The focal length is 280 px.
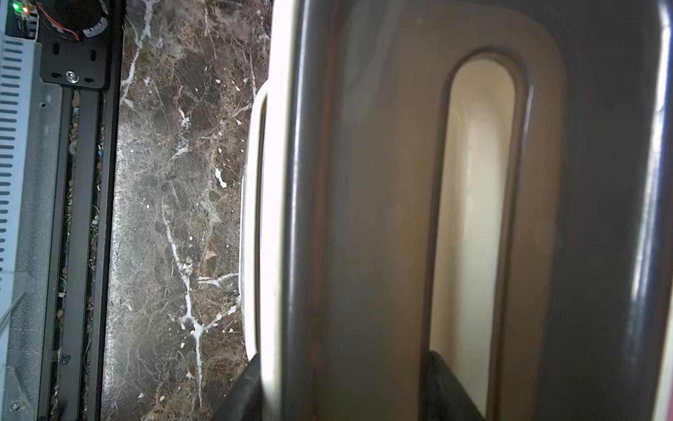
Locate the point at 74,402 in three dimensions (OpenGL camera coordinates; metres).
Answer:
(-0.338, -0.230, -0.374)

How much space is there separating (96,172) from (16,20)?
20.1cm

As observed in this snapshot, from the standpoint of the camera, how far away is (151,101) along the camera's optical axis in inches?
17.09

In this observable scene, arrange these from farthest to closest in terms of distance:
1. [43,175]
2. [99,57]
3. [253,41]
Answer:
1. [253,41]
2. [99,57]
3. [43,175]

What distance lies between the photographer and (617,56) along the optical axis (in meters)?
0.070

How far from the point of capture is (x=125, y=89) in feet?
1.391

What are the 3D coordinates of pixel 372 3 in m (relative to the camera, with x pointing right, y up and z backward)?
(0.009, 0.046, -0.065)

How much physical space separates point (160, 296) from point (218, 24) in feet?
1.384

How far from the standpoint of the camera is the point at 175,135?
0.442 meters

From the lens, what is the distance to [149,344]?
40.7 cm

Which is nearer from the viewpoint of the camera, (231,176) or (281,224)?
(281,224)

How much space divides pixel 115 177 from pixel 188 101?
0.149 meters

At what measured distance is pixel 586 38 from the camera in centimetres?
7.1

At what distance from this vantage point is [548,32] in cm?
7.4

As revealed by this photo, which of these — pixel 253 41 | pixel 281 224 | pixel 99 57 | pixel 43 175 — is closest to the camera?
pixel 281 224

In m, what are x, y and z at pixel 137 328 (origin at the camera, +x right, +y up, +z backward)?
(-0.280, -0.155, -0.403)

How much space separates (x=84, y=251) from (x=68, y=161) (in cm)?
11.8

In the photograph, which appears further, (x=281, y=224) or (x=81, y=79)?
(x=81, y=79)

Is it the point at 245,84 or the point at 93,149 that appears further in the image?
the point at 245,84

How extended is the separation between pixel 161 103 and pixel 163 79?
0.122 feet

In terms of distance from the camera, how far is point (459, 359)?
0.098 m

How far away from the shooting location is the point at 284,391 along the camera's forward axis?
70mm

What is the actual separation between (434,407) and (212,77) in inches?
20.52
